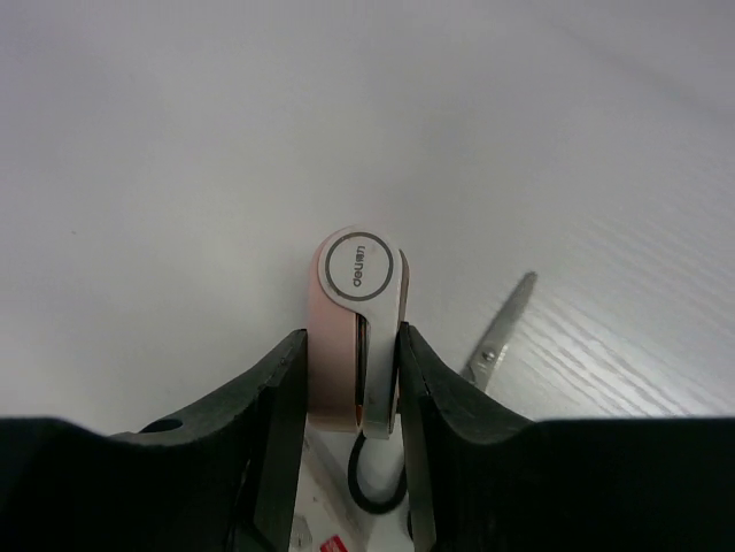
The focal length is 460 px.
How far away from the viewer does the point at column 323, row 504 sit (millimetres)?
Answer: 174 millimetres
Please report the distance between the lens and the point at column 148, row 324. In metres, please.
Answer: 0.207 metres
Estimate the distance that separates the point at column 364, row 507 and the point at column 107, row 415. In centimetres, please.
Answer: 12.0 centimetres
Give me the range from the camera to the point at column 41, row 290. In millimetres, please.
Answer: 216 millimetres
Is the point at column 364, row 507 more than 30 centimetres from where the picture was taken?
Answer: no
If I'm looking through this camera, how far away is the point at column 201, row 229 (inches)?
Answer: 8.5 inches
